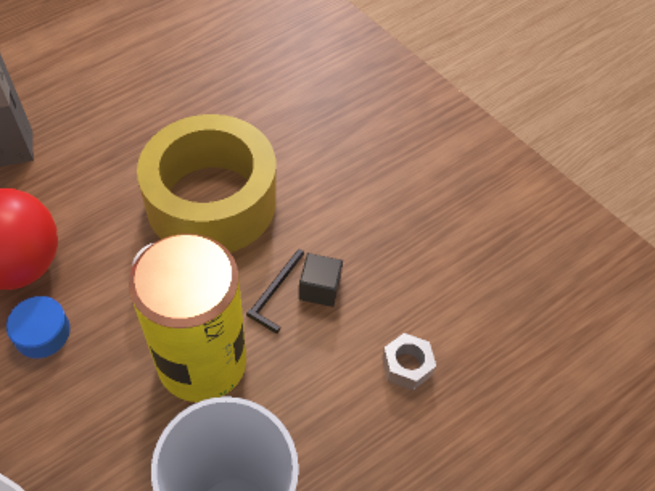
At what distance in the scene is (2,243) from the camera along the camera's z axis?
49.0 cm

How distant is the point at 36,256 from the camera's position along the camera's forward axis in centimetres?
50.8

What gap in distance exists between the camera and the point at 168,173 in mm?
589

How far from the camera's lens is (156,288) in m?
0.411

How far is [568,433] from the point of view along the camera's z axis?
0.507 metres

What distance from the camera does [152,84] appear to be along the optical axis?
67.7 centimetres

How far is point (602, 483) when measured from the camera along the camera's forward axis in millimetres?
489

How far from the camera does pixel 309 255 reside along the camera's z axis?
1.781 feet
